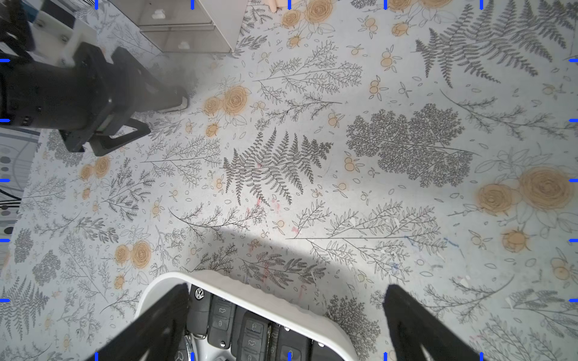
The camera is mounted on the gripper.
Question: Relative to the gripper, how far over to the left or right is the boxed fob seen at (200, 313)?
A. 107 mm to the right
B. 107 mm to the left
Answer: B.

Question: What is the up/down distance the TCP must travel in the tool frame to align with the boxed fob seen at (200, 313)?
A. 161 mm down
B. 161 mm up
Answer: A.

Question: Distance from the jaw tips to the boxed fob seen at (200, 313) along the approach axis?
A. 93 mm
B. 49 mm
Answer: A.

